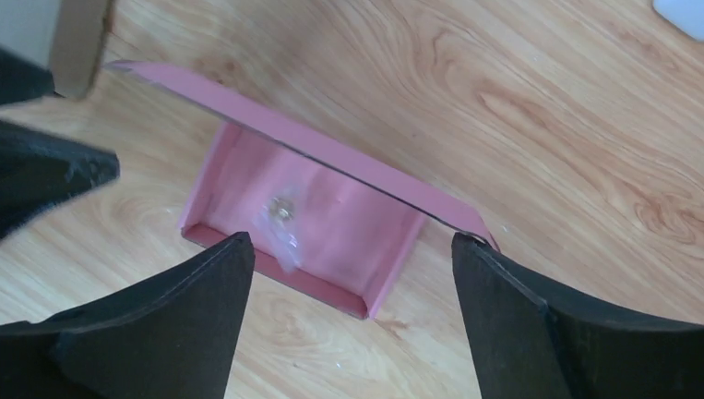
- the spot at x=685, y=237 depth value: 26 cm
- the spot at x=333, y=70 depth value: 25 cm
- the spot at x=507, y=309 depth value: 8 cm
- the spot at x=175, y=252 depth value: 26 cm
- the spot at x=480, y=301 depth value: 10 cm
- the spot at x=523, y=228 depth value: 25 cm
